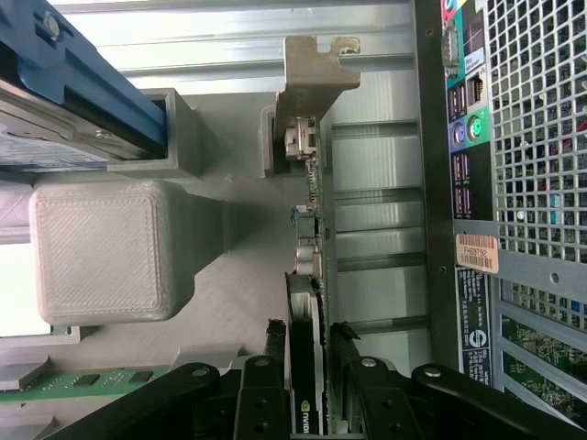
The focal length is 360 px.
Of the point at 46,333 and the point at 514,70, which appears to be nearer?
the point at 514,70

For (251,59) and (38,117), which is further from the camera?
(251,59)

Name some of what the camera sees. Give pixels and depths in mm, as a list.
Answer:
- metal end bracket (312, 73): 89 mm
- gpu (306, 302): 139 mm

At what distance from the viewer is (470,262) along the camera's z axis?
0.188 metres

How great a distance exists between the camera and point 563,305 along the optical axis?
15.3 cm

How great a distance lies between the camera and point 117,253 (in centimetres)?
6.9

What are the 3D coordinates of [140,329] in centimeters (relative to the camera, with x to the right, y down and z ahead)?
(-8.8, 6.1, 20.9)

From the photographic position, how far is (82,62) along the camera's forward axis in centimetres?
9.8

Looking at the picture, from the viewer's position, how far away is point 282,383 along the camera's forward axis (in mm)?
91

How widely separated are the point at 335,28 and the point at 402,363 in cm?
20.7

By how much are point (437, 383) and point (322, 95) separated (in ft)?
0.270

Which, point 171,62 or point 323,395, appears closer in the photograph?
point 323,395

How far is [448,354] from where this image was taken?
0.682 ft

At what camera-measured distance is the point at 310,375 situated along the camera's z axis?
0.455 feet

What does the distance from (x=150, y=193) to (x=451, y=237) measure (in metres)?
0.177

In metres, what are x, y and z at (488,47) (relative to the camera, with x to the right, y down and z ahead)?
(0.087, -0.079, 0.159)

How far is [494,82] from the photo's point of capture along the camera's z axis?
15.7 cm

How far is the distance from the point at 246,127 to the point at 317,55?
0.413 feet
